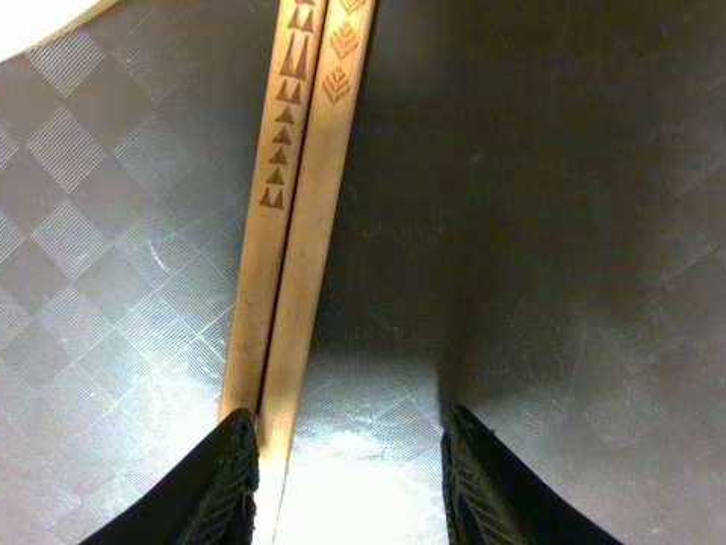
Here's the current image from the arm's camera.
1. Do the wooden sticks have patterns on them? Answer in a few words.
Yes, they do.
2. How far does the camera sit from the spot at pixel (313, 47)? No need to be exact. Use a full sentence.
The spot at pixel (313, 47) has a depth from the camera of 8 centimetres.
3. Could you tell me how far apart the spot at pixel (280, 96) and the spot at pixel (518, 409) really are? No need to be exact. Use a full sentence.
The spot at pixel (280, 96) and the spot at pixel (518, 409) are 8 centimetres apart.
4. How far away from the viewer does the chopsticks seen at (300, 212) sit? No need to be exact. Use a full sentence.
Along the camera's viewing axis, the chopsticks seen at (300, 212) is 9 centimetres out.
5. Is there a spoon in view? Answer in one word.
No
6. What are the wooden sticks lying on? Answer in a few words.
A dark checkered surface
